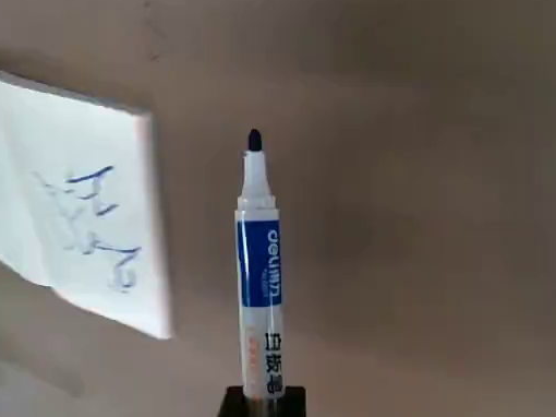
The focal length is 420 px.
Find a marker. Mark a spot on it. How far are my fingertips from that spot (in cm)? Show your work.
Where the fingertips would meet: at (268, 404), depth ≈ 15.6 cm
Marker: at (257, 215), depth ≈ 13.3 cm
Forward = object depth - fingertip depth = 13.3 - 15.6 = -2.3 cm
Right of the fingertips ≈ -0.2 cm
Down from the fingertips ≈ -6.7 cm
Straight-line distance = √(forward² + right² + down²) = √((-2.3)² + (-0.2)² + (-6.7)²) = 7.1 cm
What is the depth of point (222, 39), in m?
0.229
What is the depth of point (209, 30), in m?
0.230
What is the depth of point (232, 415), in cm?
12.9
